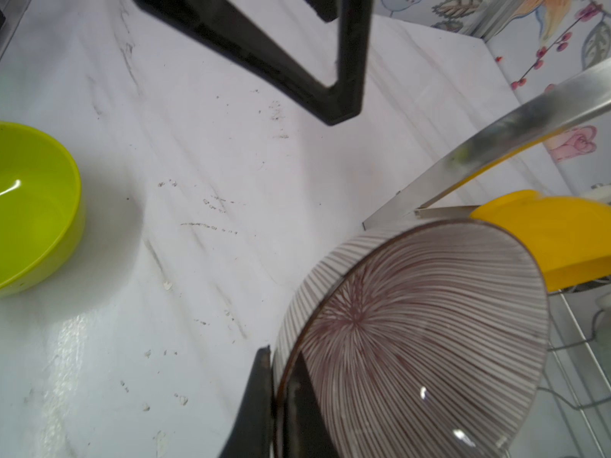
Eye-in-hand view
What's the 3D distance pixel 315,290 to the pinkish-brown ribbed bowl at 414,337, in mm?
=> approx. 83 mm
Guess how far pixel 315,290 is from the lens. (in mm)
=> approx. 80 mm
Could you work out the distance between pixel 44,273 and pixel 441,63, in mm?
=> approx. 571 mm
